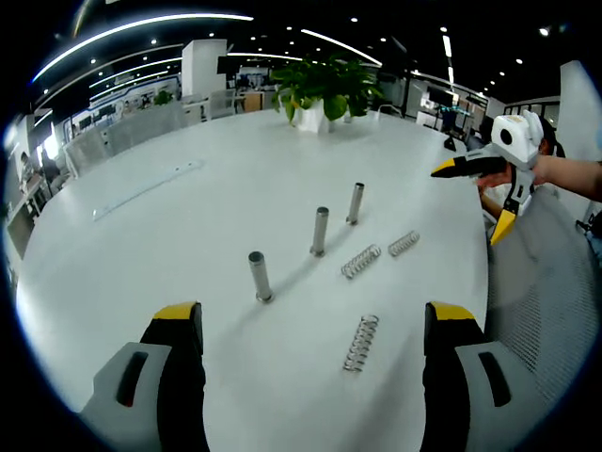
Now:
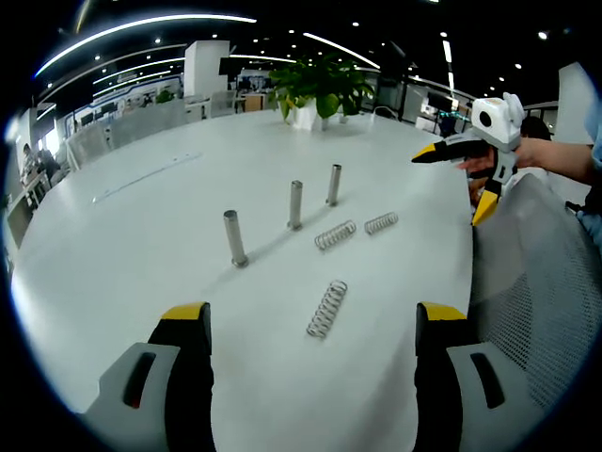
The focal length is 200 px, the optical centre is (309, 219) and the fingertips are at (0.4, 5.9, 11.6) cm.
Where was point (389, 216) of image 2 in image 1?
[412, 235]
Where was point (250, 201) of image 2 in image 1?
[264, 220]
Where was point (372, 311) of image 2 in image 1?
[401, 340]
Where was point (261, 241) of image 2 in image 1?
[285, 271]
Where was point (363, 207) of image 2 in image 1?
[383, 224]
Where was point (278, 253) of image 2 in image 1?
[304, 285]
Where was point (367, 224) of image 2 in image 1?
[391, 247]
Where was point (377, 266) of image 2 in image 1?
[404, 293]
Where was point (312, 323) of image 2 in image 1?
[349, 361]
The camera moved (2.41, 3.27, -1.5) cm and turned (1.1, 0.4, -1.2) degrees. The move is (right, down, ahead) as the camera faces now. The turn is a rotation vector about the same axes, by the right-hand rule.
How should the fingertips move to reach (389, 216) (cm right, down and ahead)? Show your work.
Same point in image 1: (412, 235)
Lens distortion: too large to triangulate
Depth ≈ 25.3 cm
Right of the camera ≈ 10.9 cm
Down from the camera ≈ -0.5 cm
From the fingertips = (right, down, depth) − fingertips = (10.9, -0.5, 25.3) − (0.4, 5.9, 11.6) = (10.5, -6.4, 13.7) cm
Is that point where the fingertips would close? no
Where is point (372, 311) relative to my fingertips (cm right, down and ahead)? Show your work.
Same point in image 1: (401, 340)
Lens distortion: too large to triangulate
Depth ≈ 15.4 cm
Right of the camera ≈ 5.5 cm
Down from the camera ≈ 8.0 cm
From the fingertips = (right, down, depth) − fingertips = (5.5, 8.0, 15.4) − (0.4, 5.9, 11.6) = (5.1, 2.1, 3.8) cm
Is that point where the fingertips would close? no
